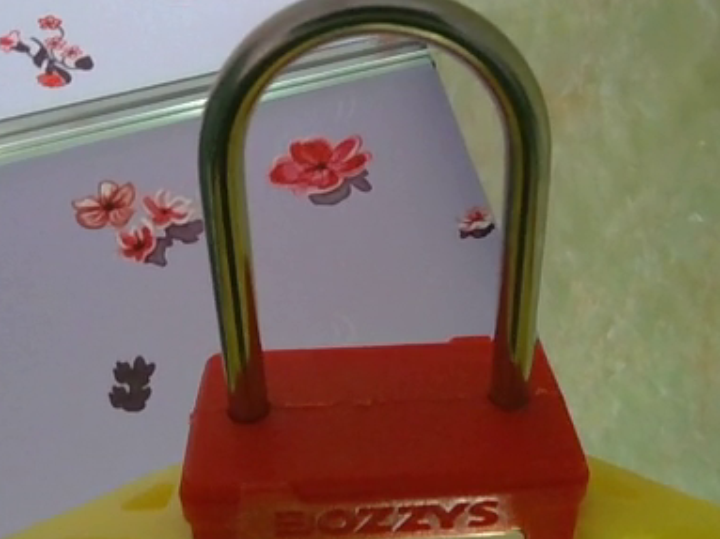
Query: Does the spot at pixel column 465, row 107 appear closer to the camera than the spot at pixel column 433, row 34 in this picture?
a: No
b: Yes
Result: a
Query: Would you say the spot at pixel column 675, row 524 lies more than 7 inches from where the camera is?
a: Yes
b: No
Result: b
Query: Q: distance between the spot at pixel column 286, row 393 and the spot at pixel column 630, row 2?
a: 15.9 inches
b: 27.0 inches
Result: a
Query: At what distance from the camera does the spot at pixel column 286, row 393 appear?
a: 1.6 inches
b: 3.4 inches
Result: b
Query: Tell me if the spot at pixel column 516, row 222 is nearer to the camera than 7 inches.
a: Yes
b: No
Result: a
Query: What's the distance to the spot at pixel column 630, row 2 from the camera position?
a: 25.7 inches
b: 16.2 inches
Result: b
Query: Measure the spot at pixel column 166, row 184 to the spot at pixel column 465, row 107, straight line.
a: 20.1 inches
b: 13.5 inches
Result: b
Query: What is the depth value of the spot at pixel column 166, row 184?
a: 20.3 inches
b: 32.3 inches
Result: b
